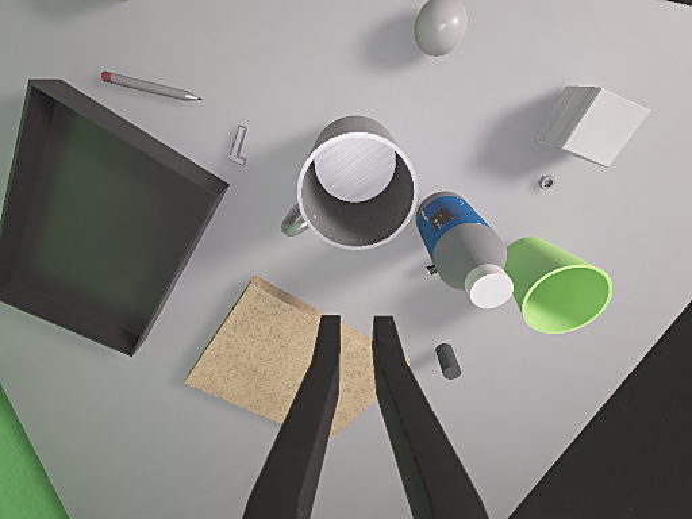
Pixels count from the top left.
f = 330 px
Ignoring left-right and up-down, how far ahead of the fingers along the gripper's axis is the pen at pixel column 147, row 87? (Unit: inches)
8.0 in ahead.
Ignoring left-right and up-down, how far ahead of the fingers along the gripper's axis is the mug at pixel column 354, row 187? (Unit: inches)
8.1 in ahead.
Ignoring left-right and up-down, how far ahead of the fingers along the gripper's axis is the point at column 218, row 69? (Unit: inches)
8.3 in ahead.
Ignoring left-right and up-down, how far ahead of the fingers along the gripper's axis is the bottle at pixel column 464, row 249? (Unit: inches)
3.9 in ahead.
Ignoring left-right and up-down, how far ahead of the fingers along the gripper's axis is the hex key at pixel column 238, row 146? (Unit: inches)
8.0 in ahead.
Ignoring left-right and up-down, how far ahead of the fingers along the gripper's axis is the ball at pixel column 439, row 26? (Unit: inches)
6.7 in ahead.
